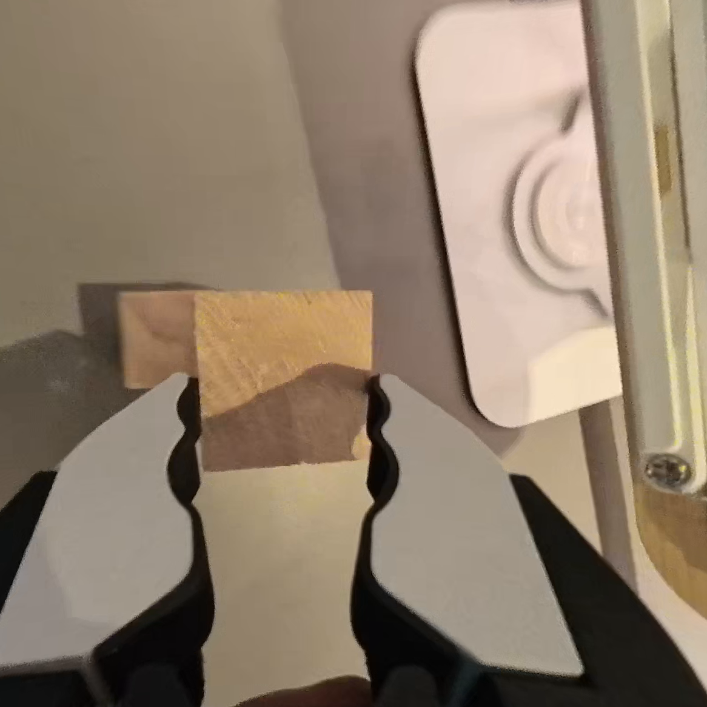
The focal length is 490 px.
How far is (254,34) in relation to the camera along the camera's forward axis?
252mm

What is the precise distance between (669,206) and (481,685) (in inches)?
6.29

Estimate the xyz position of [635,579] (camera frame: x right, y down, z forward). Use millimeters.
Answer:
(192, 160, 352)

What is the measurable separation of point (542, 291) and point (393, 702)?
292 millimetres

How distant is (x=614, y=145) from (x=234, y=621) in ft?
0.84

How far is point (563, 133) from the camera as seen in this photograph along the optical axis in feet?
1.05

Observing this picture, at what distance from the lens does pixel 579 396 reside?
1.070 feet

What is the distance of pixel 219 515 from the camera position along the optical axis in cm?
23.7

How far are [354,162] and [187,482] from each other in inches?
8.65

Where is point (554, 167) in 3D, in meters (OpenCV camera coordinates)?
(0.108, -0.100, 0.308)

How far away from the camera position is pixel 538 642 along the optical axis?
0.208 ft

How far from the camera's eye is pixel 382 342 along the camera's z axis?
277 mm

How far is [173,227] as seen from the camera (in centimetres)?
23.3

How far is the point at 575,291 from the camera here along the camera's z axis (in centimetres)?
32.6

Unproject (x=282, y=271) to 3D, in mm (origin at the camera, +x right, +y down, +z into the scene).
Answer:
(-39, -40, 255)

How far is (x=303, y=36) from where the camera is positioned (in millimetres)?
262
